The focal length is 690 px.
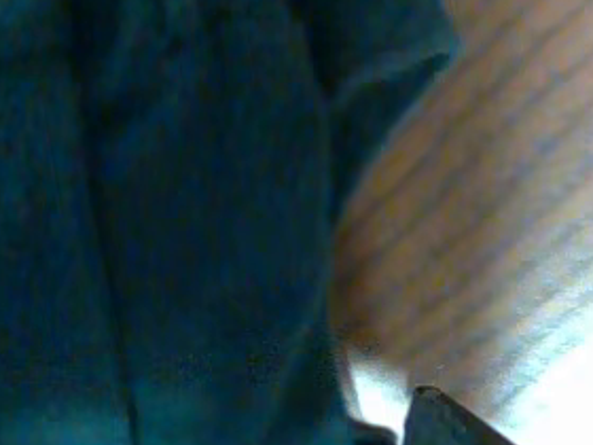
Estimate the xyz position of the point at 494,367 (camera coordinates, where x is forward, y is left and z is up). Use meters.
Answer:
(0.108, -0.028, -0.021)

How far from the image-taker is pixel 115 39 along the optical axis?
80 millimetres

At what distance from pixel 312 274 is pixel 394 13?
0.115 feet

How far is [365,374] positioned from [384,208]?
26mm

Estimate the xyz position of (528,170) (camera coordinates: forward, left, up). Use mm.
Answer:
(102, -31, 7)

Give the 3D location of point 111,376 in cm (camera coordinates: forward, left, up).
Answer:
(8.9, 2.4, -2.0)

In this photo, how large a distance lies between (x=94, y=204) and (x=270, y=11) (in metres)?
0.032

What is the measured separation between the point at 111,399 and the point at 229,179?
0.110 feet

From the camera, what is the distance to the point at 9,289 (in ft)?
0.273

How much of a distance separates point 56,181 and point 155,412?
34 millimetres

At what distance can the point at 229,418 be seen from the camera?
0.313 feet

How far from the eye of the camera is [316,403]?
0.100m

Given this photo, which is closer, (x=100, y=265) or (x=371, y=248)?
(x=100, y=265)

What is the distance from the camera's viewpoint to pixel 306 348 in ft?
0.314

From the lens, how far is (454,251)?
10.5cm

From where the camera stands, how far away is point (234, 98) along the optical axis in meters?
0.083

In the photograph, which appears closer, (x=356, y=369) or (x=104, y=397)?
(x=104, y=397)

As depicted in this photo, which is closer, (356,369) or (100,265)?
(100,265)

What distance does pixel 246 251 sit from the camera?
8.9 cm

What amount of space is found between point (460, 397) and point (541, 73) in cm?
4.8

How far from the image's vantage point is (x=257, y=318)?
0.302 ft
